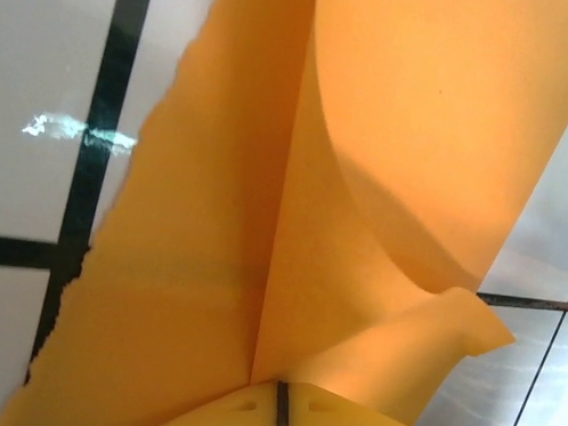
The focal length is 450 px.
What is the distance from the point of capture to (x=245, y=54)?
6.8cm

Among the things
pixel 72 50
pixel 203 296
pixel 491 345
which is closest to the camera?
pixel 72 50

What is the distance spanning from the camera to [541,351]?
18.6 centimetres

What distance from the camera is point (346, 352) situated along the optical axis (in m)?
0.099

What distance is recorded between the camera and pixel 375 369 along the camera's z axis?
109mm

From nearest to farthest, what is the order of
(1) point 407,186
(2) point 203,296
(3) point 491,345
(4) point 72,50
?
(4) point 72,50, (2) point 203,296, (1) point 407,186, (3) point 491,345

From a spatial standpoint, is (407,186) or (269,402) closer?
(269,402)

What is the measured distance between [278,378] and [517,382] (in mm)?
135

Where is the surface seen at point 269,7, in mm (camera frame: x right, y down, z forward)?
(-2, -30, 68)

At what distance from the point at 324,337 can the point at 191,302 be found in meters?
0.033

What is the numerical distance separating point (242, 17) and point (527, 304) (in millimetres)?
147

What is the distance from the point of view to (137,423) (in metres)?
0.074

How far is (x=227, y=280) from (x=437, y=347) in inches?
2.84

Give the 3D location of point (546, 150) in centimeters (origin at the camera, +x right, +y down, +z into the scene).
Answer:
(7.6, -1.8, 13.3)

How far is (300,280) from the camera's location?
0.086m

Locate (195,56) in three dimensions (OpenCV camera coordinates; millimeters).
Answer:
(-12, -22, 64)

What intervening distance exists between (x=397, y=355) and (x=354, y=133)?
5.9 centimetres

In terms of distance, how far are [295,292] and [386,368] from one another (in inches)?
1.65

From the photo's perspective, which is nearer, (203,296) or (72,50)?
(72,50)

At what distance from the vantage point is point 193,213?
7.0 centimetres

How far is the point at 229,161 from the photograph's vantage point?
7.1cm

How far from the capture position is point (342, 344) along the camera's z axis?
0.098 meters
